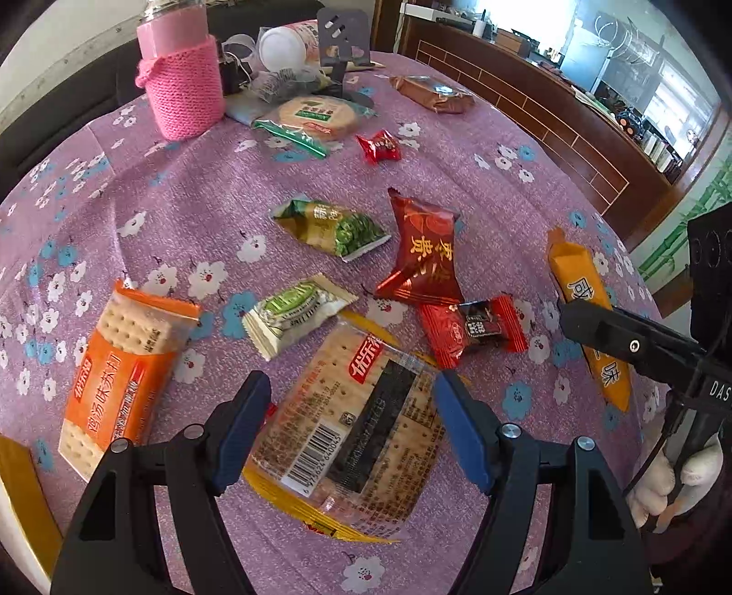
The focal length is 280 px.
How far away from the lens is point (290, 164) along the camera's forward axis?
0.202 metres

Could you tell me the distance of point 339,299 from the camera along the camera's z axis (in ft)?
0.475

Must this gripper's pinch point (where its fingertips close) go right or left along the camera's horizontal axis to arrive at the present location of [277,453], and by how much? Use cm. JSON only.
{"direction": "left", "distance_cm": 2.8}

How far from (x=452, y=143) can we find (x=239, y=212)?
20.3cm

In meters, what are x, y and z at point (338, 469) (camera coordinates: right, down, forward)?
(-0.005, 0.062, 0.091)

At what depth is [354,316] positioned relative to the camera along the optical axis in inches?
6.13

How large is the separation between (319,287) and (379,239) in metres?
0.053

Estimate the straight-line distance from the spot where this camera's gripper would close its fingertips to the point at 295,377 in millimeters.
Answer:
29

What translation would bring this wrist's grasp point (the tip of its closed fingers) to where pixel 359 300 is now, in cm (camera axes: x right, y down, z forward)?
(0.5, -3.5, 3.1)

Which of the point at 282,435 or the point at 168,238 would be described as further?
the point at 168,238

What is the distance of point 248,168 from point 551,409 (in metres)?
0.275

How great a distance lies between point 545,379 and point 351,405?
13.3 cm

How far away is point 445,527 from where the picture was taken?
0.105m

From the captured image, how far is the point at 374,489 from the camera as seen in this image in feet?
0.288

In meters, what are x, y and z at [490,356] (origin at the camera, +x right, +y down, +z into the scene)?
(0.083, 0.034, 0.153)

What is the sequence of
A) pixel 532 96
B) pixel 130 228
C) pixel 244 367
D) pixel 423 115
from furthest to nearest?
pixel 532 96
pixel 423 115
pixel 130 228
pixel 244 367

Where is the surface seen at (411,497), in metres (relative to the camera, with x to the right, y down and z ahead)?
(0.023, 0.076, 0.087)

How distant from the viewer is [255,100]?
0.248 meters

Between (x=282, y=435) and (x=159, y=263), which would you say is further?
(x=159, y=263)

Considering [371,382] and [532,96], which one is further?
[532,96]

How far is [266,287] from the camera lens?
15.7cm

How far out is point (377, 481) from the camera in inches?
3.52

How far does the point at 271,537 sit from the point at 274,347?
0.321ft

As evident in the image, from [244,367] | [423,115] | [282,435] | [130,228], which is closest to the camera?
[282,435]

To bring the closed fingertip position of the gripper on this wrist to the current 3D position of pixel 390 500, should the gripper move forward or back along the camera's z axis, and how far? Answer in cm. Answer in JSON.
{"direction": "back", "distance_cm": 4.5}

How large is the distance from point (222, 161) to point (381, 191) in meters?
0.136

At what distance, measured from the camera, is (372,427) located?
103 millimetres
